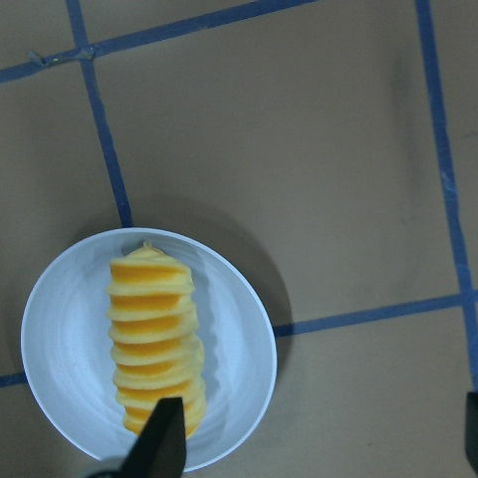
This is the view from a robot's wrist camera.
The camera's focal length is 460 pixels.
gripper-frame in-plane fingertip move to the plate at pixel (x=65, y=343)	left by 7.6 inches; down by 2.0 inches
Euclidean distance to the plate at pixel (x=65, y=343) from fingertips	11.5 inches
